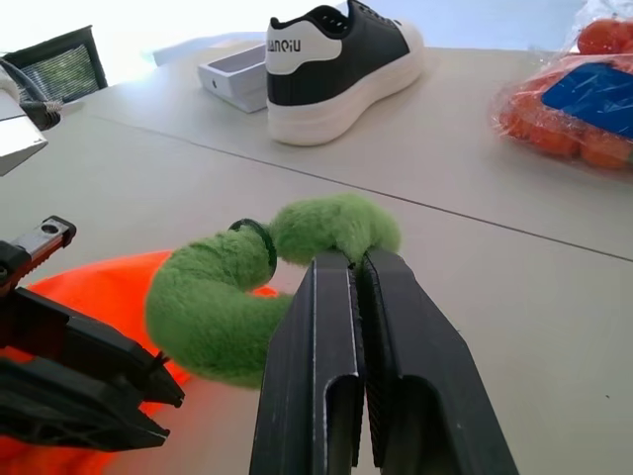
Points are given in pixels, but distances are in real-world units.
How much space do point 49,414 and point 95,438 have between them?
1.8cm

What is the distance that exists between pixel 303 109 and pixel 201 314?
1.030 feet

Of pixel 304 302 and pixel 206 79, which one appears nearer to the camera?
pixel 304 302

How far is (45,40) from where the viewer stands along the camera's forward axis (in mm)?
892

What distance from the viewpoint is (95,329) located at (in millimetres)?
157

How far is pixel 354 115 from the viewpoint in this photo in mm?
415

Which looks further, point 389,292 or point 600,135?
point 600,135

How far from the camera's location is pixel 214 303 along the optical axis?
9.6cm

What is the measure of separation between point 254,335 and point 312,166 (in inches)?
11.32

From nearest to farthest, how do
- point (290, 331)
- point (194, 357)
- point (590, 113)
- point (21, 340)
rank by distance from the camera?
point (290, 331) < point (194, 357) < point (21, 340) < point (590, 113)

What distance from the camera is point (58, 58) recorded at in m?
0.881

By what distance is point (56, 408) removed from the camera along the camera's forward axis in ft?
0.393

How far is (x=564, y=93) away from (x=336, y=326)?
0.321 m

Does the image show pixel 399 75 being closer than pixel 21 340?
No

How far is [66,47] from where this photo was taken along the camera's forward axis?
884 mm

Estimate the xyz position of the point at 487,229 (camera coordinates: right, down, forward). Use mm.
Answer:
(119, -5, 264)

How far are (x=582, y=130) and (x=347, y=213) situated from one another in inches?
11.00

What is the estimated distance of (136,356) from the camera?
0.155 metres

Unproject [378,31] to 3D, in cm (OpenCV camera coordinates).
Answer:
(7.1, -21.9, 41.6)

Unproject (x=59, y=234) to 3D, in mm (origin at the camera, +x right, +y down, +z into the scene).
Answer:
(-105, -1, 161)

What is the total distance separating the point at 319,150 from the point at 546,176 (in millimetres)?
198

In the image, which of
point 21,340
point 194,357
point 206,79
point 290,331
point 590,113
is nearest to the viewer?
point 290,331

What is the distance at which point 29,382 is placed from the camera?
0.117 metres
